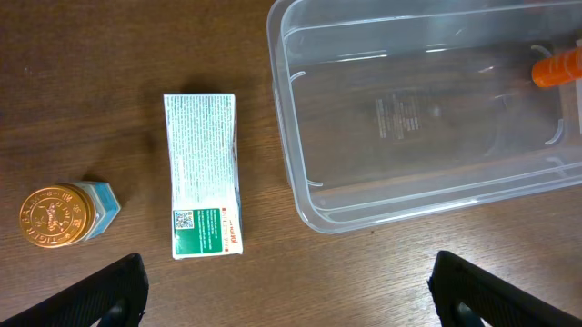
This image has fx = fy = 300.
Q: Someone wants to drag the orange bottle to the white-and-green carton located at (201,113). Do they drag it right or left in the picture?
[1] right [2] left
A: 2
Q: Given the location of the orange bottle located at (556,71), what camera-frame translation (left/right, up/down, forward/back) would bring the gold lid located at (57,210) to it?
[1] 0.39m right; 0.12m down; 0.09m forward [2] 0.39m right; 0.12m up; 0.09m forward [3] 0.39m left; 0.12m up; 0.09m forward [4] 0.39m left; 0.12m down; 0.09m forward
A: 2
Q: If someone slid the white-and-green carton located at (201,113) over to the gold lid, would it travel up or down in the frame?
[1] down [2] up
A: 1
